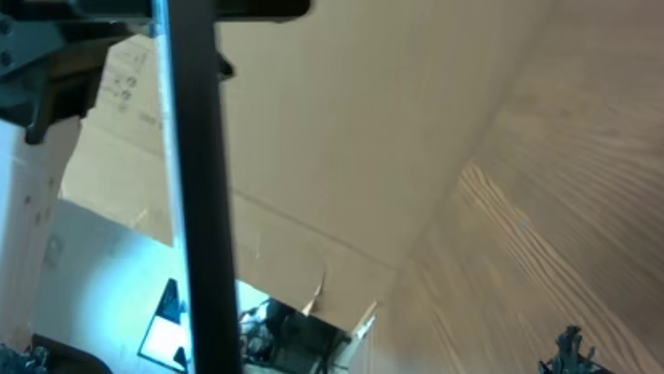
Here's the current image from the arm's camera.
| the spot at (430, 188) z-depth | 876 millimeters |
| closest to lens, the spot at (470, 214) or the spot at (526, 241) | The spot at (526, 241) |
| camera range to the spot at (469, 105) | 843 millimeters |
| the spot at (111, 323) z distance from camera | 3356 millimeters |
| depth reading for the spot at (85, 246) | 3274 millimeters |
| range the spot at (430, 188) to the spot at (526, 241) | 308 millimeters |
